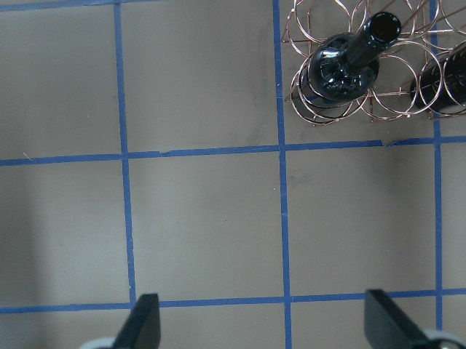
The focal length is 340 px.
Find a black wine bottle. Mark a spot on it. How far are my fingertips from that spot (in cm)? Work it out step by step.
Where the fingertips would meet: at (260, 298), depth ≈ 16.0 cm
Black wine bottle: at (342, 70), depth ≈ 33.8 cm
Ahead = object depth - fingertip depth = 33.8 - 16.0 = 17.8 cm
Right of the fingertips ≈ 9.5 cm
Down from the fingertips ≈ -16.2 cm
Straight-line distance = √(ahead² + right² + down²) = √(17.8² + 9.5² + (-16.2)²) = 25.9 cm
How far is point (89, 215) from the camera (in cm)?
53.1
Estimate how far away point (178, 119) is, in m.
0.520
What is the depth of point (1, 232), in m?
0.534
